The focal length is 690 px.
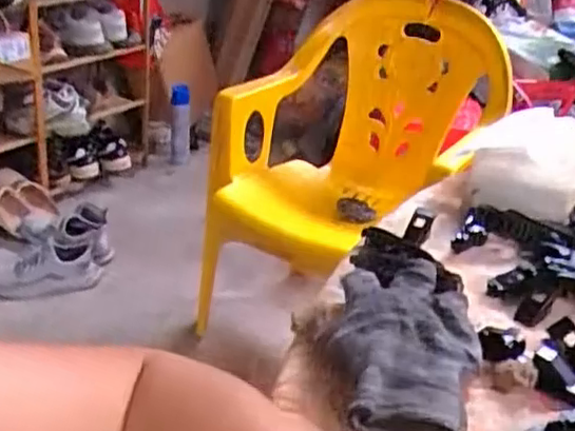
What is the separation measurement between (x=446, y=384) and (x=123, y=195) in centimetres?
177.8

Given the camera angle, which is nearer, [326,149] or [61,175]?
[61,175]

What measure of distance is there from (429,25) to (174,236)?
0.893 meters

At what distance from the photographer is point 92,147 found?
2117 mm

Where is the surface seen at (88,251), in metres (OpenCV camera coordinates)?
(-0.479, 0.086, 1.710)

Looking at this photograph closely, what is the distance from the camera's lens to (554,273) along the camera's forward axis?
1.601 ft

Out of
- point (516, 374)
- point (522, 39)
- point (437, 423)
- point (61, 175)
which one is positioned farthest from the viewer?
point (522, 39)

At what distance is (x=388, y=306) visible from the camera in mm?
429

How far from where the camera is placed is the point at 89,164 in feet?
6.880

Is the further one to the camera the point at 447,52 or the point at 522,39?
the point at 522,39

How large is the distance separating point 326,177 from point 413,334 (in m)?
1.216

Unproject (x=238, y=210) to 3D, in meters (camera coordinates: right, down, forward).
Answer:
(-0.100, -0.011, 1.456)

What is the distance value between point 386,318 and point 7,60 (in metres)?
1.436

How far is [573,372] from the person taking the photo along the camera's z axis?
41.3 centimetres

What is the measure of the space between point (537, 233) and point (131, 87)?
1.786 metres

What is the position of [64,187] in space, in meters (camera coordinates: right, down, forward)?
(-0.636, -0.083, 2.031)

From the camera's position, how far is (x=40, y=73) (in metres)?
1.731

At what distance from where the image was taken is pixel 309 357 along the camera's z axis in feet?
1.396

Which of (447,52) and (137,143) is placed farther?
(137,143)

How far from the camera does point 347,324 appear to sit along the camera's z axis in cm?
42.0

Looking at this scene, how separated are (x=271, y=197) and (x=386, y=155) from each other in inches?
14.60

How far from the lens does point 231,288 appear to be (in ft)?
6.309

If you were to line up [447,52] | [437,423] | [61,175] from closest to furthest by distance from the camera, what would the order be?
[437,423], [447,52], [61,175]
